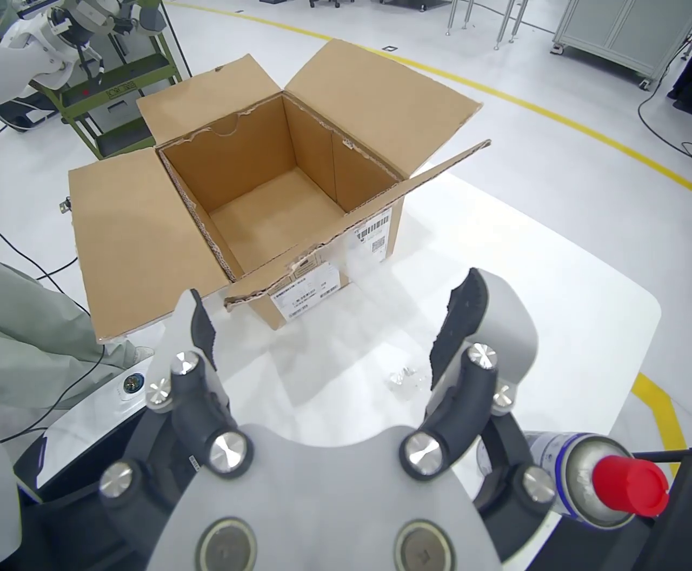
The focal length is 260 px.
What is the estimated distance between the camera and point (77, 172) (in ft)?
1.11

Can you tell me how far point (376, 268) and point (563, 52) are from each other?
3355mm

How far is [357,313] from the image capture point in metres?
0.40

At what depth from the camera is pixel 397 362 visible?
0.36 m

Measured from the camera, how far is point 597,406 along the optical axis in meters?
0.30

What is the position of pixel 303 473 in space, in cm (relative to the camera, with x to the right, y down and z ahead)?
(-0.7, 4.1, 5.2)

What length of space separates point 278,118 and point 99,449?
81.8 cm

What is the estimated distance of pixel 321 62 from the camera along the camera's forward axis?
406mm

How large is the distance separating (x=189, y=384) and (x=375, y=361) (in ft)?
1.06

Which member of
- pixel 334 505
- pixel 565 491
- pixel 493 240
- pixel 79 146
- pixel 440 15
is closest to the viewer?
pixel 334 505

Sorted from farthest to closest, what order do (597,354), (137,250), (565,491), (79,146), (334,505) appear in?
1. (79,146)
2. (597,354)
3. (137,250)
4. (565,491)
5. (334,505)

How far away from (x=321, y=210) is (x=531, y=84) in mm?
2456

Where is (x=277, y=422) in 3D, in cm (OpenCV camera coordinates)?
(-8.0, 19.9, 34.1)

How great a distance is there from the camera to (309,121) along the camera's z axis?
40.7 cm

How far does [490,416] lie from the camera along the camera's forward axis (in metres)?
0.07

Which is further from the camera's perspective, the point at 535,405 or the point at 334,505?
the point at 535,405

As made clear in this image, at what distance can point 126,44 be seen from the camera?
128.6 cm

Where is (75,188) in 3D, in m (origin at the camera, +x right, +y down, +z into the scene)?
(-0.345, -0.112, 0.321)

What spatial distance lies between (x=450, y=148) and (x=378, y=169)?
1476 mm

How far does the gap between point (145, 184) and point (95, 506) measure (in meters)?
0.66

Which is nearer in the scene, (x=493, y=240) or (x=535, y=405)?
(x=535, y=405)

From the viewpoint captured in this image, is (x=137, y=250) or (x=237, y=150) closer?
(x=137, y=250)

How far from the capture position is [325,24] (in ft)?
8.48
